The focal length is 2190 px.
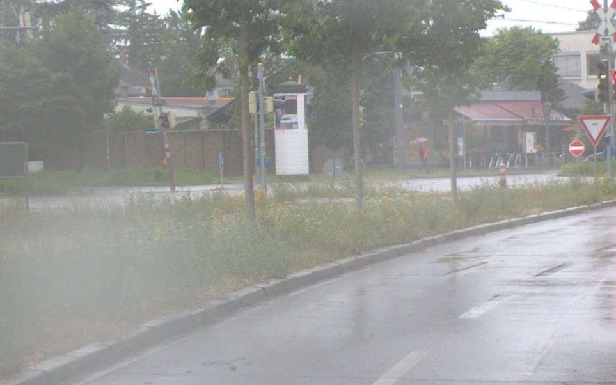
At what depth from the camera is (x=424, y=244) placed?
30.5 m

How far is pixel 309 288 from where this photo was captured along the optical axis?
2273cm

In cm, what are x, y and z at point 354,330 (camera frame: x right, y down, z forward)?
(38, 113, 1793)

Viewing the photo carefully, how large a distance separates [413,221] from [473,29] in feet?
24.1

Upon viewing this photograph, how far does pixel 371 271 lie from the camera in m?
26.1

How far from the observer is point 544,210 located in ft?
139

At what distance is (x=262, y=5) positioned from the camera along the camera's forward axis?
26.7 metres

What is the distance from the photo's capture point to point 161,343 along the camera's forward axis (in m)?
16.3

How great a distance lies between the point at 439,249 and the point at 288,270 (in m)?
8.78

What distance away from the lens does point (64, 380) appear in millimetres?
13772

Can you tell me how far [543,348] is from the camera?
16485 millimetres

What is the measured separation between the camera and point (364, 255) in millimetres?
27498

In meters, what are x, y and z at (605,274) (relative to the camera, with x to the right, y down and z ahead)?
(7.21, 1.96, 52.96)

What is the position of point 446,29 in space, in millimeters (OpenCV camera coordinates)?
(2518, -2954, 39852)

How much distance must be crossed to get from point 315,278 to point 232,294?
107 inches
